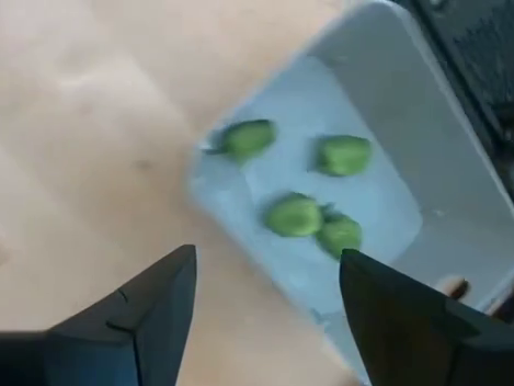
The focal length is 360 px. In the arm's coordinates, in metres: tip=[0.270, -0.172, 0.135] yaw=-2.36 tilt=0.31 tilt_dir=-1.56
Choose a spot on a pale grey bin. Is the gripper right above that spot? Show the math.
Pale grey bin: at (456, 220)
Where the gripper would land: (210, 199)
Offset right in the image ≈ 0.184 m
Offset up in the image ≈ -0.019 m
Image right, in the arm's axes = (cos(yaw), sin(yaw)) = (cos(-2.36), sin(-2.36)) = (-0.710, -0.704)
Image up, in the arm's axes = (-sin(yaw), cos(yaw)) = (0.704, -0.710)
Move = offset right · image right + offset up · image up = 0.184 · (-0.710, -0.704) + (-0.019) · (0.704, -0.710) = (-0.144, -0.116) m
Goal = tip + move = (0.270, -0.172) + (-0.144, -0.116) = (0.126, -0.288) m
Length of the move = √((-0.144)² + (-0.116)²) = 0.185 m
Lined up (within 0.02 m)? 0.185 ≥ 0.02, so no
